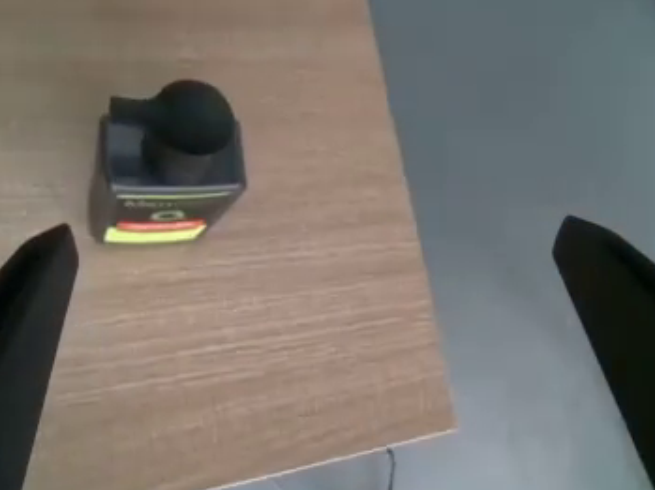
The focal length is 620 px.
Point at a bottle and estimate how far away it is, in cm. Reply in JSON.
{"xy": [167, 181], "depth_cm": 26.3}
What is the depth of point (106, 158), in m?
0.26
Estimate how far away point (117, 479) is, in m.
0.32
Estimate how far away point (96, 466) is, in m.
0.32
